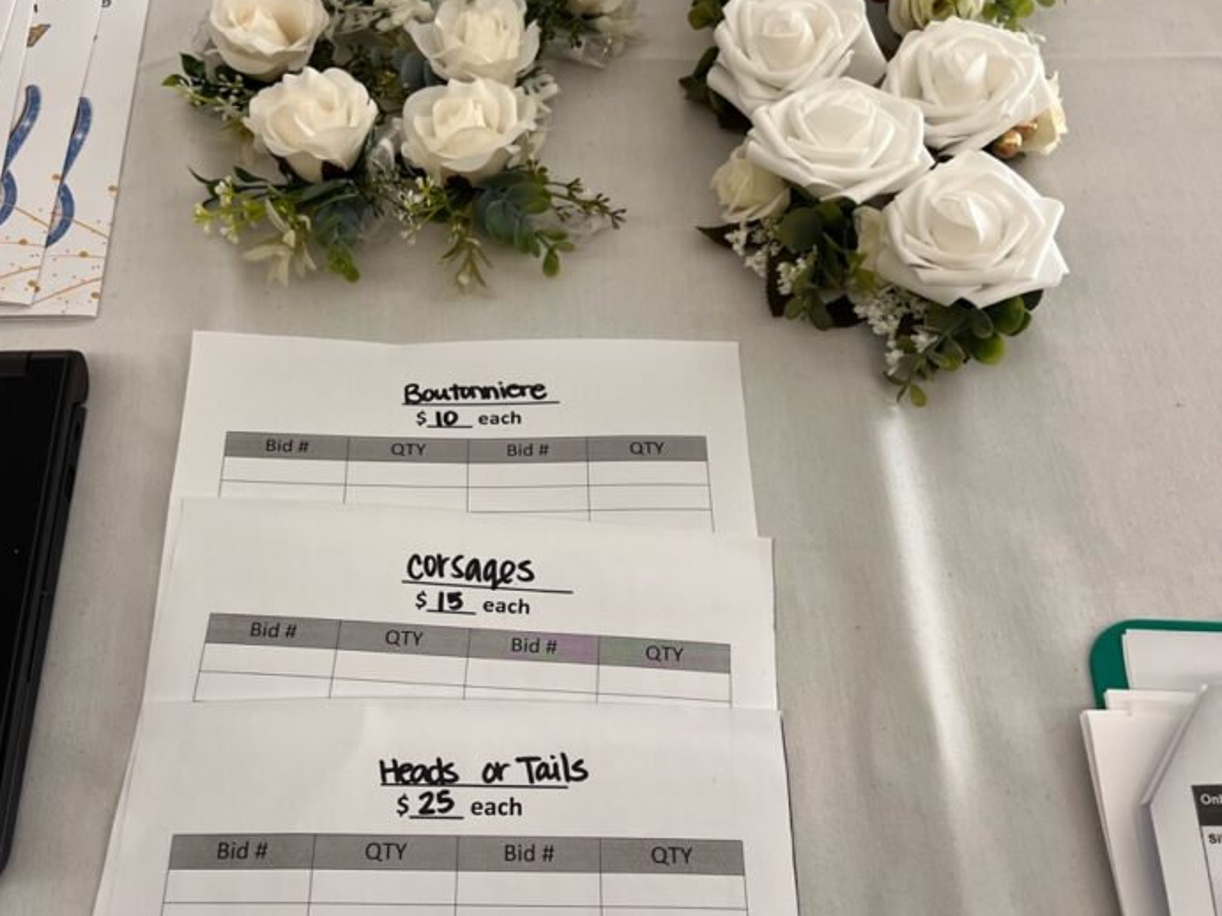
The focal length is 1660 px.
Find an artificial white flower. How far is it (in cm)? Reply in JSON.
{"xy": [966, 234], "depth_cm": 55.2}
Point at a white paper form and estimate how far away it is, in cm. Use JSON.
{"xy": [423, 642], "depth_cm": 53.5}
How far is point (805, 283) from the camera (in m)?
0.584
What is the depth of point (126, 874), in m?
0.505
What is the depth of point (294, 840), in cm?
50.7
